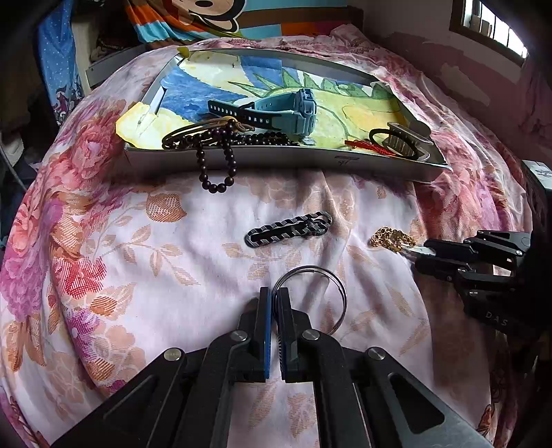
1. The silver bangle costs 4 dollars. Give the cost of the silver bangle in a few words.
4 dollars
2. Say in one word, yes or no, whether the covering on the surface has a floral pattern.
Yes
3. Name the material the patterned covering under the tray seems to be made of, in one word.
Fabric
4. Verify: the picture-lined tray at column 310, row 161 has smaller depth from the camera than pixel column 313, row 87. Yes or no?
yes
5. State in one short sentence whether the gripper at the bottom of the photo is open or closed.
The gripper at the bottom is closed or nearly closed.
